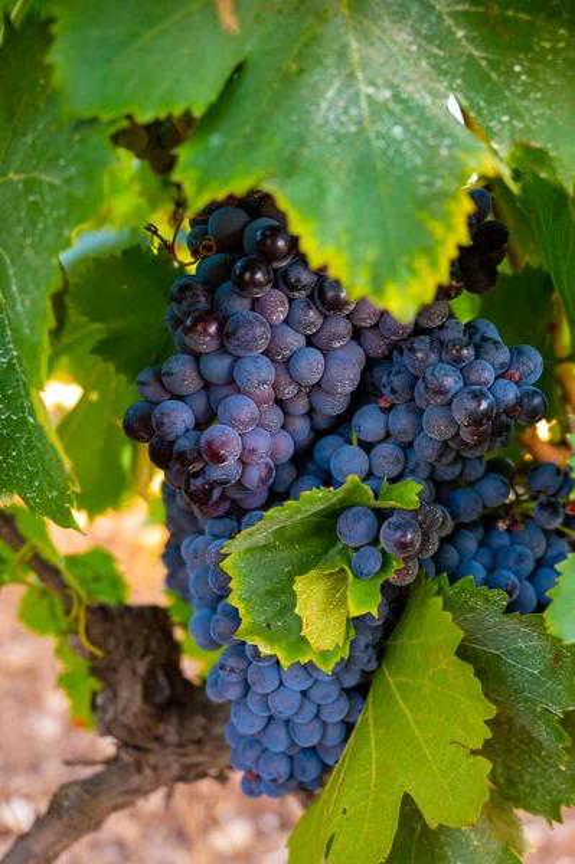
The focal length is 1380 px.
What is the depth value of the grape bunch @ x=310, y=431?
Maybe 543 mm.
Need to know the nearer one: the spot at pixel x=506, y=657 or the spot at pixel x=434, y=41.
Pretty sure it's the spot at pixel x=434, y=41.
Estimate the distance that separates the green grape leaf @ x=286, y=562 and the grape bunch @ x=310, y=431.
Estimated: 55 mm.
Which one's further back, the green grape leaf @ x=286, y=562 or the spot at pixel x=242, y=176?
The green grape leaf @ x=286, y=562 is the farther one.
Could you work out the distance between the spot at pixel x=434, y=41 and the spot at pixel x=526, y=362?
My estimate is 129 mm.
Distance of the spot at pixel x=526, y=362 from camera < 900 mm? True or false?
True.
What is the Euclidean distance between the spot at pixel x=242, y=176 and the spot at pixel x=506, y=657?
That's roughly 218 mm.
